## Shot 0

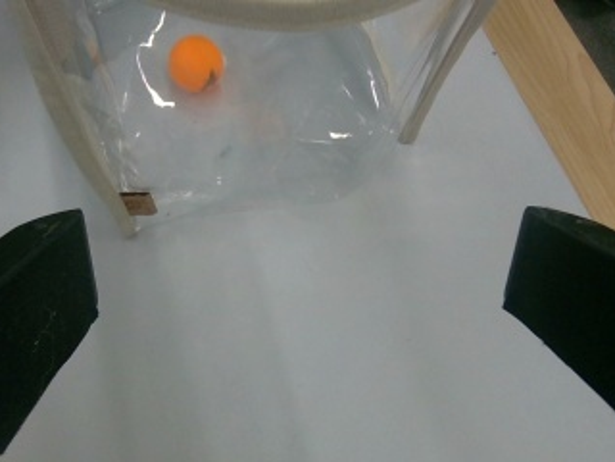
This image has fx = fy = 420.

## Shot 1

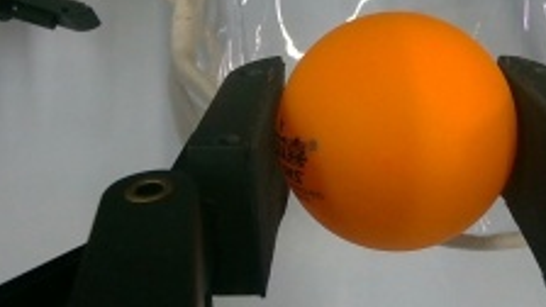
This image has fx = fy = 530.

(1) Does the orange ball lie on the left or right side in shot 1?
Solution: Right
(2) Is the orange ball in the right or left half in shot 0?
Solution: Left
